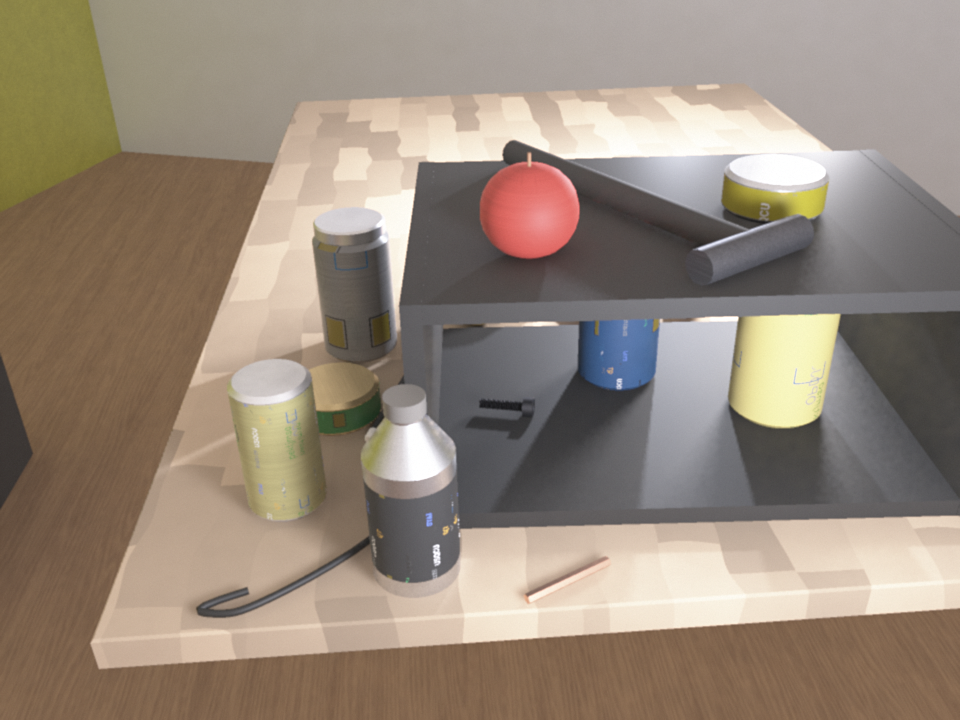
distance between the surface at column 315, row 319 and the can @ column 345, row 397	23.9 centimetres
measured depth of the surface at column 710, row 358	95.3 centimetres
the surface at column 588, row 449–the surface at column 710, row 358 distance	20.9 centimetres
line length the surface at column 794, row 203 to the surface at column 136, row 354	251.8 centimetres
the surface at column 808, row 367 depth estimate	80.5 centimetres
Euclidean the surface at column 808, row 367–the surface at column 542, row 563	29.2 centimetres
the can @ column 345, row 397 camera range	86.9 centimetres
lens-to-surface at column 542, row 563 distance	72.0 centimetres
